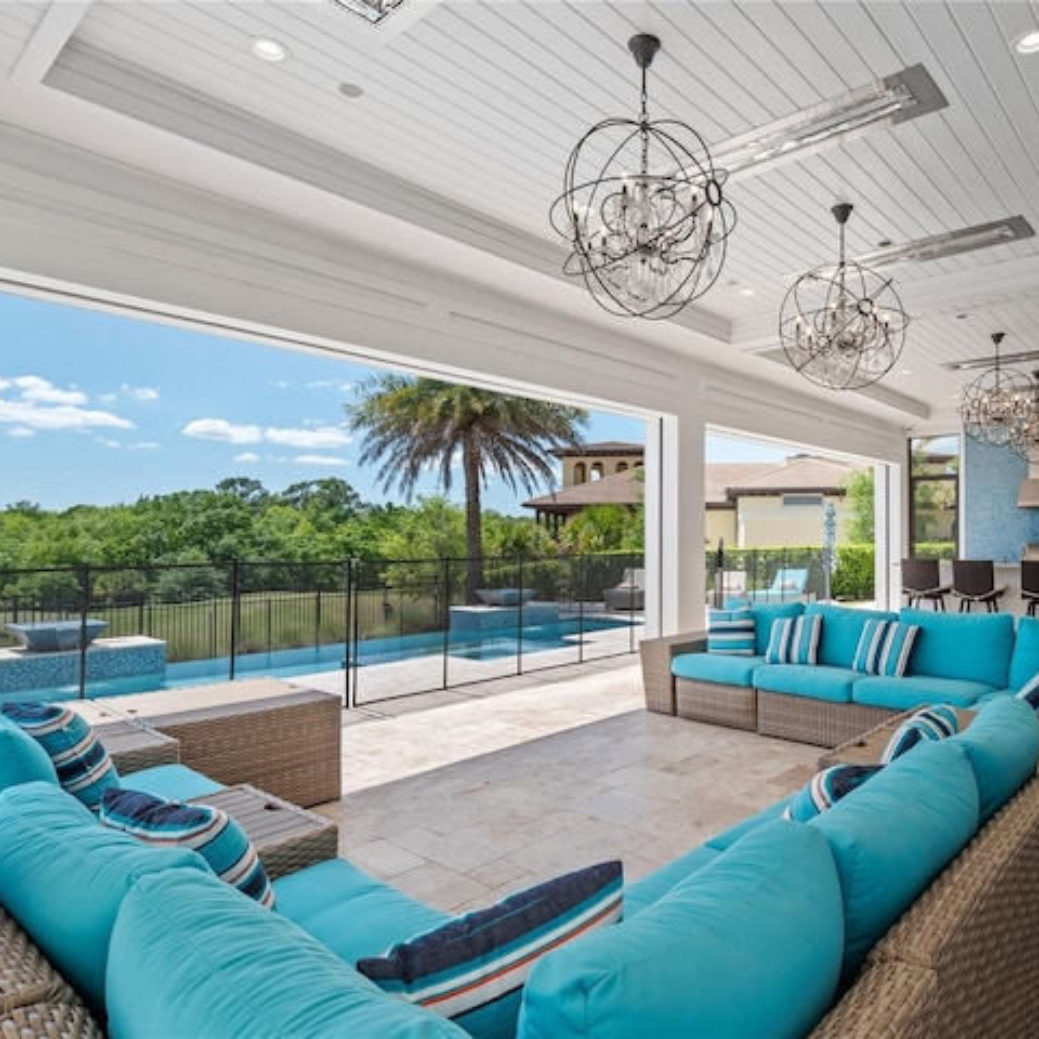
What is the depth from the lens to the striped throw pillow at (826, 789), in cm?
185.6
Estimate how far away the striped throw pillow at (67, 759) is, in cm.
219.1
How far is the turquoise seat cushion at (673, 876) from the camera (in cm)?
197.6
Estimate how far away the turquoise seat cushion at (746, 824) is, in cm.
228.9
